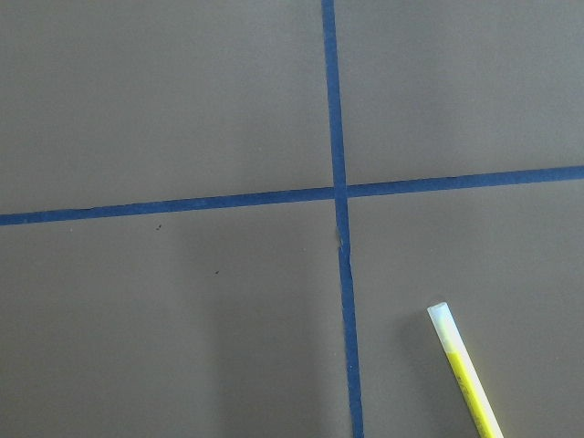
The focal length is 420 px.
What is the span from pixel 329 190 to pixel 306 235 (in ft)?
0.14

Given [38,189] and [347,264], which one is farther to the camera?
[38,189]

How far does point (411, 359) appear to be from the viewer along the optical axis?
339mm

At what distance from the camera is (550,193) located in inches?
12.86

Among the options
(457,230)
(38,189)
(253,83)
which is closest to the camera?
(457,230)

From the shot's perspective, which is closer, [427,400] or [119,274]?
[427,400]

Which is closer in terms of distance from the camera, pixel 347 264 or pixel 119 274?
pixel 347 264

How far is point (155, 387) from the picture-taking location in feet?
1.21

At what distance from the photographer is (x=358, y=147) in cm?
34.7

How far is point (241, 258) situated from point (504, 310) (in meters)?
0.21

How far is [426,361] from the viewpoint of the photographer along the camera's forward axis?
13.27 inches

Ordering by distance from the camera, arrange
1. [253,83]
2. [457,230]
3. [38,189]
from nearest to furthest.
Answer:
[457,230] → [253,83] → [38,189]

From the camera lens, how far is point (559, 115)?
326mm

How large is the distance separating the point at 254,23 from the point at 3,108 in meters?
0.25

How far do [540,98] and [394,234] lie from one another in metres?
0.15

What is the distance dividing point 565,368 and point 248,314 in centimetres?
25.2

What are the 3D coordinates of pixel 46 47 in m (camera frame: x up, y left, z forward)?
(0.156, 0.227, 0.386)

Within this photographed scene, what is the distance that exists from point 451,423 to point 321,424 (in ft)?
0.34

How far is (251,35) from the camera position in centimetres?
36.0

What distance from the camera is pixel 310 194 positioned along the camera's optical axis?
351 mm

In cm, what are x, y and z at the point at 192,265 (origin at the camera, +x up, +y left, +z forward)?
(-4.2, 8.7, 36.4)

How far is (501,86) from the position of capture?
33.3 cm

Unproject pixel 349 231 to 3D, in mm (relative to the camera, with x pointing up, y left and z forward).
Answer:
(-11, -46, 347)
